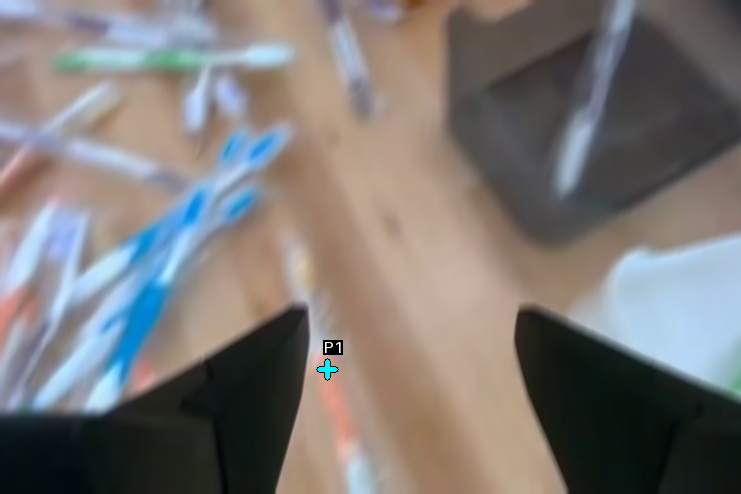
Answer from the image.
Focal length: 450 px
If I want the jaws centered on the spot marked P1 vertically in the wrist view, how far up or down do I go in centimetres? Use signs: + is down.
10
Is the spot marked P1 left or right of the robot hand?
left
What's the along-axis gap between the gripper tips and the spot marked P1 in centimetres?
12
